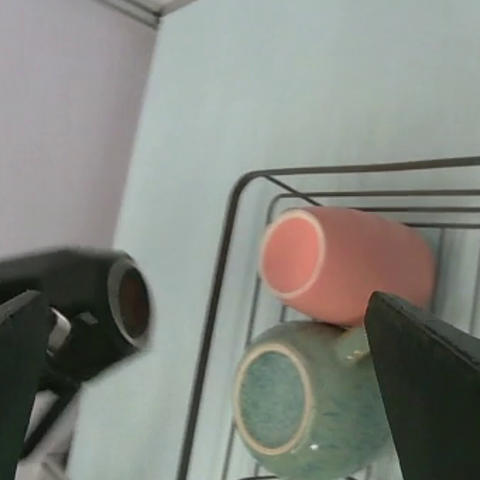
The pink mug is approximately 2.9 in in width.
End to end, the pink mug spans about 4.7 in.
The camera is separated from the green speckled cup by 13.1 in.
